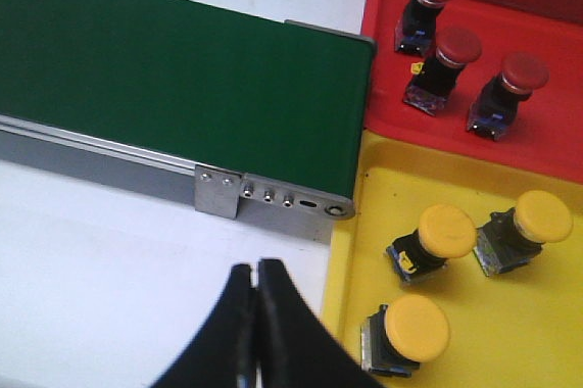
Along the direction of approach, how far does the bright red flat tray at (552, 141) lie ahead of the tips? In millimeters, please.
348

Left or right: where is the bright red flat tray at (552, 141) relative to the jaws?
right

